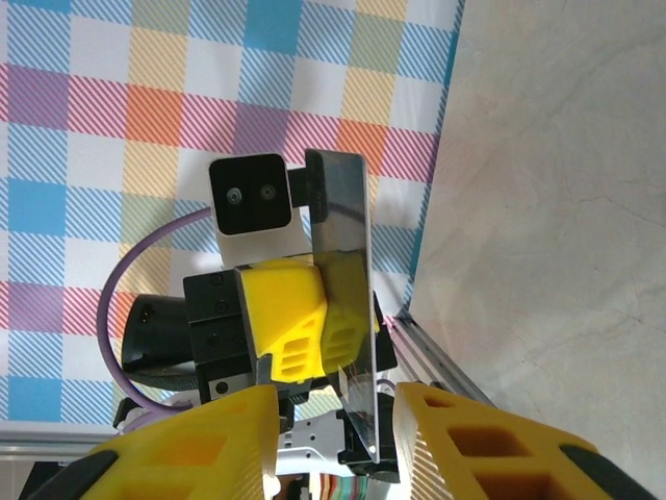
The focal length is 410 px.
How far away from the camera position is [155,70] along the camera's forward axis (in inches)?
25.70

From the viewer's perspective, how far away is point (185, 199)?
698 mm

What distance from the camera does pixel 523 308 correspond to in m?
0.412

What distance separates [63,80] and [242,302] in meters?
0.679

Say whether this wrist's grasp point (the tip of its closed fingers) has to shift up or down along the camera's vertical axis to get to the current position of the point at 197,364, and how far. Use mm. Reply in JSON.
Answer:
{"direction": "down", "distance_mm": 20}

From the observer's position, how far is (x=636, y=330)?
28.8cm

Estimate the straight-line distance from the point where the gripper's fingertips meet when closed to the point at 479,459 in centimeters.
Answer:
3.9

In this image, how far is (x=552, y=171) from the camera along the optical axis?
0.392m

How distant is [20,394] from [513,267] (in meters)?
0.842

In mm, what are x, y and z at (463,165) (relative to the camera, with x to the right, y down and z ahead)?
(191, -122, 576)

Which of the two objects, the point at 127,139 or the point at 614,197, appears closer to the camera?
the point at 614,197

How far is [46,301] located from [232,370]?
66.3 cm

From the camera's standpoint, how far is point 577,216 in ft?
1.163

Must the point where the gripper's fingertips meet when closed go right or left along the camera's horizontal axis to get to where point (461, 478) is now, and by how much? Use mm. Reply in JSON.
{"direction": "right", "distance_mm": 17}

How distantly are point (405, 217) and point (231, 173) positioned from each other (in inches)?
22.74

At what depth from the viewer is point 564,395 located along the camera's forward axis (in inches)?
13.66

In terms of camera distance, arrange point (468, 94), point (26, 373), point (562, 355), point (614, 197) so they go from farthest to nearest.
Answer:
point (26, 373)
point (468, 94)
point (562, 355)
point (614, 197)

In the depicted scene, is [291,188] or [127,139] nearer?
[291,188]

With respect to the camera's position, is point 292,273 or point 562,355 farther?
point 562,355

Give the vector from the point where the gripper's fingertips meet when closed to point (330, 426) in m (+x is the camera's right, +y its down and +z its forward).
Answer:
(0.001, 0.162, 0.367)

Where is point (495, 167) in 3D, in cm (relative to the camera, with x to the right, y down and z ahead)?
(20.3, -10.2, 49.2)

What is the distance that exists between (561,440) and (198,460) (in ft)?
0.199

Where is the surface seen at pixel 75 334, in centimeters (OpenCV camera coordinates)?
(-44.8, 14.8, 71.8)

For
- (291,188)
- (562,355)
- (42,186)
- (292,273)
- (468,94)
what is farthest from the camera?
(42,186)

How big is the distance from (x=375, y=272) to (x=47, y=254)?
573 mm

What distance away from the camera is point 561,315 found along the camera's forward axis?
1.180 ft

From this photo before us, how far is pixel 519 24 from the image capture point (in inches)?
18.75
